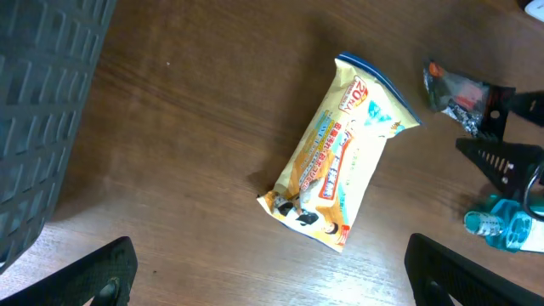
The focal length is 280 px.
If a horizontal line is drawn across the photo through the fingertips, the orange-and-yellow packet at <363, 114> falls above it.
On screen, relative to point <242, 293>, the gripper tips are higher.
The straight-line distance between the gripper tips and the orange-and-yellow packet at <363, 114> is 25 cm.
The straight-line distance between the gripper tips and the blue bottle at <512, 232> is 43 cm.
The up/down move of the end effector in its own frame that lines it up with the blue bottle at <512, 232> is 18 cm down.
